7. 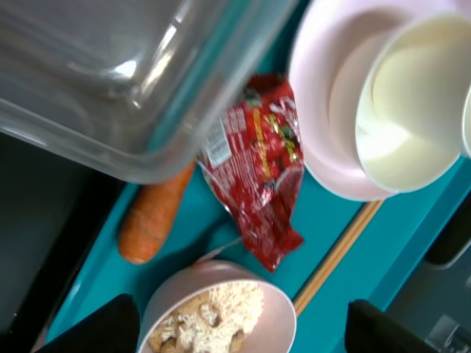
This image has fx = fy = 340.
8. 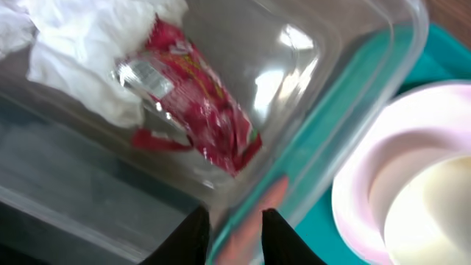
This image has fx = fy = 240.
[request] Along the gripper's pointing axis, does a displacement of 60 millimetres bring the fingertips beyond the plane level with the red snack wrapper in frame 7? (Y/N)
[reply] N
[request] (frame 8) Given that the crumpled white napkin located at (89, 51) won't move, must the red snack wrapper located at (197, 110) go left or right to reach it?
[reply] left
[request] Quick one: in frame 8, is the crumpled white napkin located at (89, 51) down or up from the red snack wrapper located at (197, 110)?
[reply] up
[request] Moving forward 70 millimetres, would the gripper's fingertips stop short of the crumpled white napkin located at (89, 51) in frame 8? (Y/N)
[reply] Y
